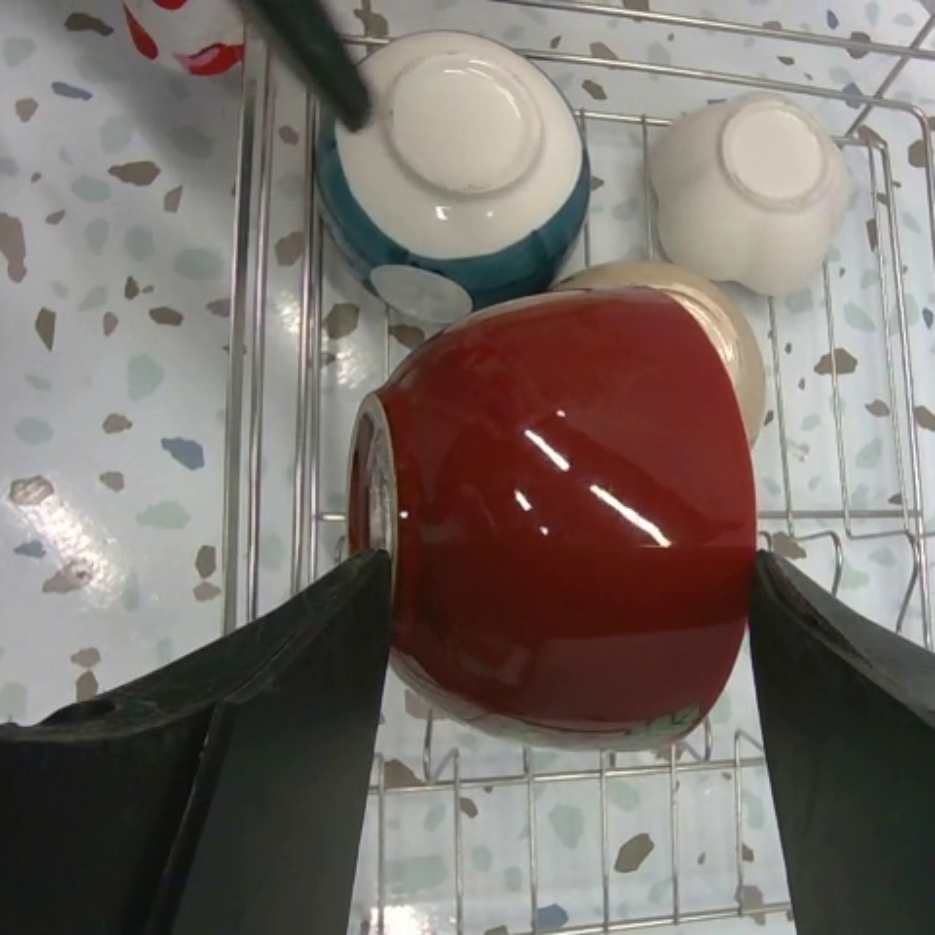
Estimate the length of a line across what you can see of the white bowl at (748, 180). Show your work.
Physical size ≈ 9.1 cm
Edges: (656, 145), (836, 230)
Size in the image = √((836 - 656)² + (230 - 145)²) = 199 px
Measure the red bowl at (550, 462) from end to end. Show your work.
Physical size ≈ 9.7 cm
Edges: (552, 295), (552, 745)
Size in the image = 745 - 295 = 450 px
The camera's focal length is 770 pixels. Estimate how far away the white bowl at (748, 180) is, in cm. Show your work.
Depth = focal length × physical size / size in the image = 770 × 9.1 / 199 = 35.2 cm
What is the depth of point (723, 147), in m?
0.327
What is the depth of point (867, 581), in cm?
38.3
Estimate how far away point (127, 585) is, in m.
0.314
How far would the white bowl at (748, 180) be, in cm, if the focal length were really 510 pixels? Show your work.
Depth = focal length × physical size / size in the image = 510 × 9.1 / 199 = 23.3 cm
